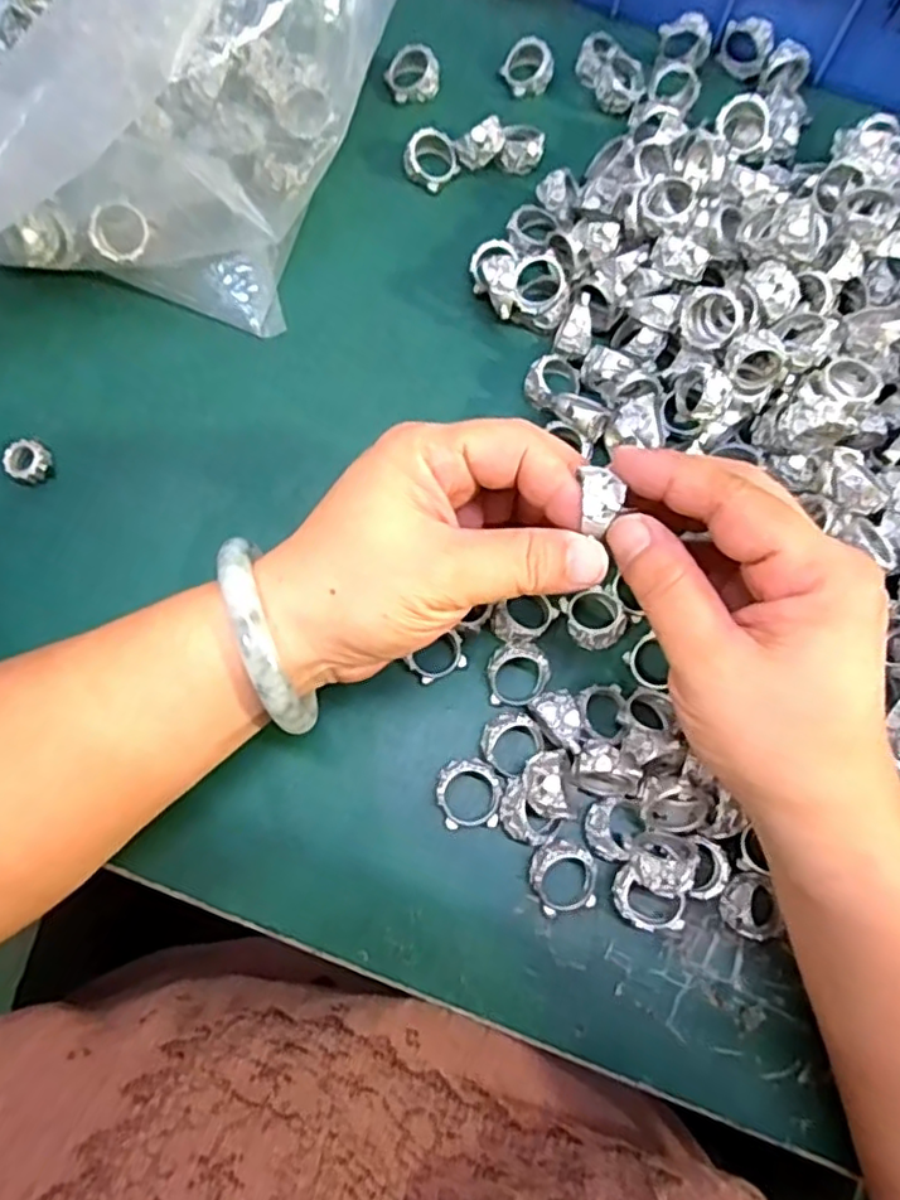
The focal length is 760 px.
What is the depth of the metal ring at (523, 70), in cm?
38.0
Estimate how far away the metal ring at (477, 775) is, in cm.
28.3
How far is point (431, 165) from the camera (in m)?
0.35
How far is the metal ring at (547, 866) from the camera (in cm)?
27.7
